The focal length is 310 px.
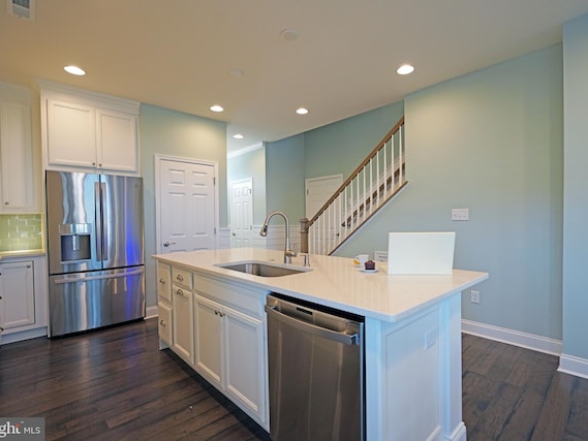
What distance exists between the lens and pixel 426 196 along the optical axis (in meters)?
3.55

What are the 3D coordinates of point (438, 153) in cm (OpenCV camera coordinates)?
(165, -76, 343)

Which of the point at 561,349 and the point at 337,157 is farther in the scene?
the point at 337,157

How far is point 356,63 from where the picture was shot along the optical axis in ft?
9.77

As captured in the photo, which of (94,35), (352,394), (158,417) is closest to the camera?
(352,394)

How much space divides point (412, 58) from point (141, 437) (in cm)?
358

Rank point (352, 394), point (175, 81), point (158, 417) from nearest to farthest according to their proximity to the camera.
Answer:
point (352, 394) < point (158, 417) < point (175, 81)

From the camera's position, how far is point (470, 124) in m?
3.18

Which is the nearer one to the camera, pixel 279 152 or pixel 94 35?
pixel 94 35

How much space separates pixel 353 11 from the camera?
7.31 feet

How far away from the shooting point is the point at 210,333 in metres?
2.12

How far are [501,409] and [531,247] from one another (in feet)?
5.23

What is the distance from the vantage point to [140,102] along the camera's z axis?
3954 millimetres

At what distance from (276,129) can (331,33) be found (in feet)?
9.44

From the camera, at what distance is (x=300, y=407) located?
1.44 metres

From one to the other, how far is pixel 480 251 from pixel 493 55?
1902mm

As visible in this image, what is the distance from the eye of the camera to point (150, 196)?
408cm

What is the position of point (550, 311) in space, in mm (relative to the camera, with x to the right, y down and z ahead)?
(2330, 826, 2705)

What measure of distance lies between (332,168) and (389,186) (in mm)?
2256

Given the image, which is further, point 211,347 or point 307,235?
point 307,235

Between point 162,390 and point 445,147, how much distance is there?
3.53 m

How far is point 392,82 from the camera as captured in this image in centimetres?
336

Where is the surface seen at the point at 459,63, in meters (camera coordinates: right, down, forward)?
(1.63, -1.55, 2.96)
